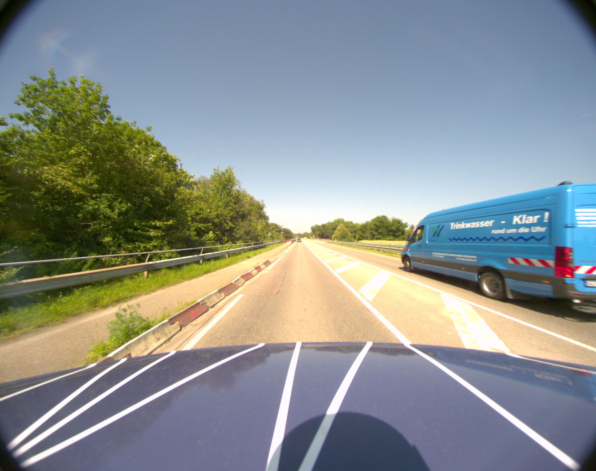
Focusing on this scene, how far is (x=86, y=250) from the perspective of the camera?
7.76 meters

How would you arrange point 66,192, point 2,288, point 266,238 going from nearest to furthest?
1. point 2,288
2. point 66,192
3. point 266,238

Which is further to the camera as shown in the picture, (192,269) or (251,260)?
(251,260)

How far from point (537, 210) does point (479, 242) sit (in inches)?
58.7

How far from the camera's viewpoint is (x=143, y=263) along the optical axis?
876 centimetres

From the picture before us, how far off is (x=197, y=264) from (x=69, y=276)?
6154mm

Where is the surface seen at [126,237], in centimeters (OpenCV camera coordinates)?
(-736, -1, 891)

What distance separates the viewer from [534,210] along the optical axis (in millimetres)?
4311

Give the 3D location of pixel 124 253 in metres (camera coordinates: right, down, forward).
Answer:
(-6.65, 0.60, 7.94)

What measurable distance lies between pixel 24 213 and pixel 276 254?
52.7 ft

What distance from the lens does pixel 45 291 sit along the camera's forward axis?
4.72 meters

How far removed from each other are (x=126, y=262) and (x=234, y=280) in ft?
13.4

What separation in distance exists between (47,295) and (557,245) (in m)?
11.3

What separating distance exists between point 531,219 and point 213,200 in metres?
24.6

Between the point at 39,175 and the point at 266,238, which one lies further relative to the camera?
the point at 266,238

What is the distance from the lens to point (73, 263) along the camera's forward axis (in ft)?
19.6

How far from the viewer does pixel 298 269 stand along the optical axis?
11551 millimetres

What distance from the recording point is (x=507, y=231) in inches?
190

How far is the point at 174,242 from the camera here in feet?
36.7

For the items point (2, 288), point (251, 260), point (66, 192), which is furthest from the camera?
point (251, 260)

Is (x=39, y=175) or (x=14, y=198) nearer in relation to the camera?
(x=14, y=198)

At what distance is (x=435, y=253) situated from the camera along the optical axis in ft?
24.4

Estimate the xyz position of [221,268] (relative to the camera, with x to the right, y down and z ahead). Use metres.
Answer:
(-4.26, 1.67, 11.50)
